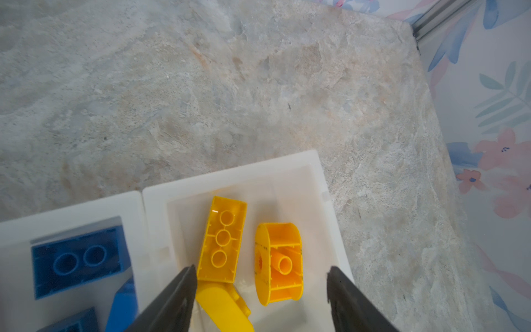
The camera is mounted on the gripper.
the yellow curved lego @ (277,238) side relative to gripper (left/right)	Right
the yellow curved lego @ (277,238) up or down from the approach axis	Down
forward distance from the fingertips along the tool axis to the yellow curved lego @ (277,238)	2.4 inches
